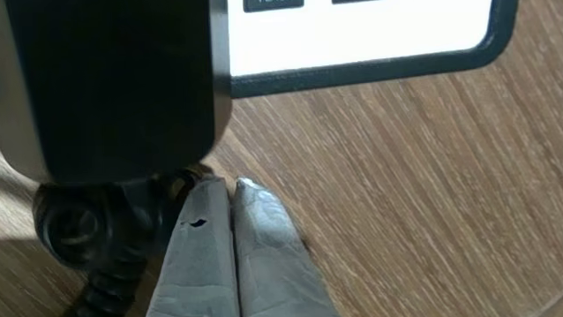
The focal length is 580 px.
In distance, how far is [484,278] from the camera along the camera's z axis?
221mm

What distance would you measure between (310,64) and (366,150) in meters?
0.053

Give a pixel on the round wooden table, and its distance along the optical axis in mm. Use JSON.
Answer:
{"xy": [491, 209], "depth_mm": 214}

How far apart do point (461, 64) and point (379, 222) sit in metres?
0.060

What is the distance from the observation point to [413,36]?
0.151 metres

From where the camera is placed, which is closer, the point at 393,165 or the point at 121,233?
the point at 121,233

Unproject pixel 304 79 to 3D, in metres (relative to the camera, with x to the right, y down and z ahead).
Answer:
(0.005, -0.019, 0.146)

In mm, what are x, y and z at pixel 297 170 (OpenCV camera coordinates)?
(4, 4, 182)

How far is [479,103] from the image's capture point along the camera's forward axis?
0.200 metres

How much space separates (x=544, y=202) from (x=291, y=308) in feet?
0.508

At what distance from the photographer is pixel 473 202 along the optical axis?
0.687ft

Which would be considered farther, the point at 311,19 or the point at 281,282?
the point at 311,19

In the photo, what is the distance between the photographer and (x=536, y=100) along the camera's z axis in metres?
0.209

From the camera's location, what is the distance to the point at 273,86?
0.475ft

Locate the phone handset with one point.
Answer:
(98, 32)

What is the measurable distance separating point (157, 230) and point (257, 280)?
0.046 meters

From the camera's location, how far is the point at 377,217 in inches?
7.72

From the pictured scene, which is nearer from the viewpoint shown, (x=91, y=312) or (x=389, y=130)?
(x=91, y=312)

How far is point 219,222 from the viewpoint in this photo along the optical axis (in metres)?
0.118
